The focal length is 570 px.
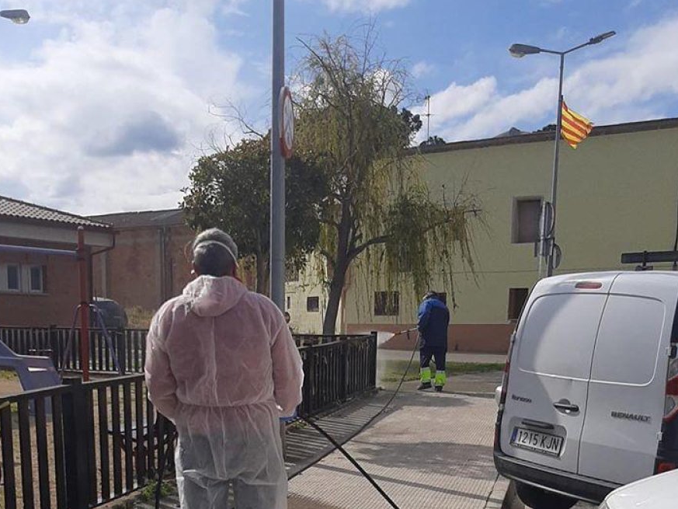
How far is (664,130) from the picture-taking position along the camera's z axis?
747 inches

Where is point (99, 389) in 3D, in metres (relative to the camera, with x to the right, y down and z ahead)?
(-1.83, 1.03, 4.21)

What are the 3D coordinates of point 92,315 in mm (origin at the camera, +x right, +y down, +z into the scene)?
(-8028, 1996, 17940)

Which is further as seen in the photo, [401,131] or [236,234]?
[401,131]

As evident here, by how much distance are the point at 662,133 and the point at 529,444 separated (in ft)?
58.8

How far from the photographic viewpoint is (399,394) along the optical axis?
9567 millimetres

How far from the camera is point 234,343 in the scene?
2.46m

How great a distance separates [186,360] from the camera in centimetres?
247

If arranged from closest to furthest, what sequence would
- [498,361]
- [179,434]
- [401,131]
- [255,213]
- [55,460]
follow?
1. [179,434]
2. [55,460]
3. [255,213]
4. [401,131]
5. [498,361]

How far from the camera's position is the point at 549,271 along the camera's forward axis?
1300 cm

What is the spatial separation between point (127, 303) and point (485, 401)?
26036 millimetres

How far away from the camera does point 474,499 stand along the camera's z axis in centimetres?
470

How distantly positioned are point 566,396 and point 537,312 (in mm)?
656

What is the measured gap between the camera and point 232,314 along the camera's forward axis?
2.50m

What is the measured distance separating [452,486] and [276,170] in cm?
307

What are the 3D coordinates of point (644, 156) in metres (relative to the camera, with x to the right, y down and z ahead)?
(9.62, -3.10, 19.08)

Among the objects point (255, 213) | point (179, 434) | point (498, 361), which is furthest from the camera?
point (498, 361)

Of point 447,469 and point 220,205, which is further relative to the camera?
point 220,205

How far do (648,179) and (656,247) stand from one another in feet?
7.12

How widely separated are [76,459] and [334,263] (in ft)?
23.2

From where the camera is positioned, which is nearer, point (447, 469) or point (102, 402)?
point (102, 402)

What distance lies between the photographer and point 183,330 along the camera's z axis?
2.47 metres

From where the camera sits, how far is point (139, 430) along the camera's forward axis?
14.8ft
